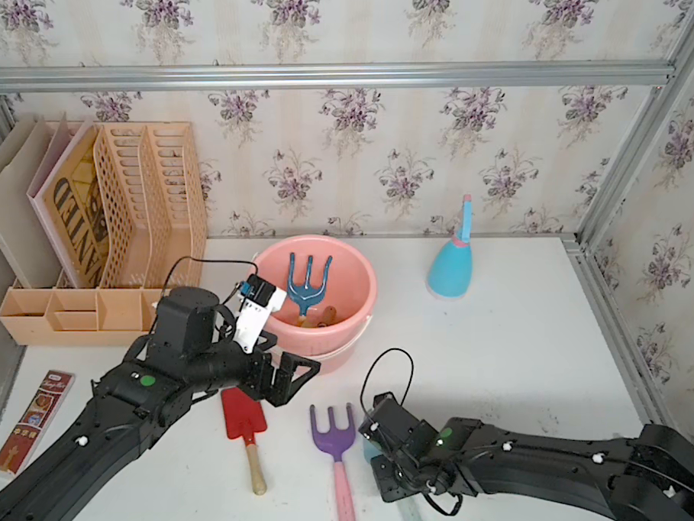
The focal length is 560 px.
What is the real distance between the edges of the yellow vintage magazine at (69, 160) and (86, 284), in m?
0.23
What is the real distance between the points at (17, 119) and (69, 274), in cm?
31.1
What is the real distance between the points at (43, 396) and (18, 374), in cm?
8.9
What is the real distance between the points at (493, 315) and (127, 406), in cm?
78.6
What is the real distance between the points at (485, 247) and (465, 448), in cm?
71.2
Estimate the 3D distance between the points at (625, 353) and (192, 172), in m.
0.93
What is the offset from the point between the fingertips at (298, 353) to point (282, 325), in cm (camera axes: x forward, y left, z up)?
8.7, 2.6, 3.3
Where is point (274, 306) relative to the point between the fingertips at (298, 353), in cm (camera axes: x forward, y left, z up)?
-7.7, 2.9, 6.7
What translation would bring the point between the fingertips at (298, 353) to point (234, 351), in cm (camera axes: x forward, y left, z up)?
-9.2, 7.8, 1.3
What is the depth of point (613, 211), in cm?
119.2
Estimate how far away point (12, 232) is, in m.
0.91
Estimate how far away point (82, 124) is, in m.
0.98
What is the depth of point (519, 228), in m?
1.27
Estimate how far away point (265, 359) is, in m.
0.67
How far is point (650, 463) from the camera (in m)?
0.50
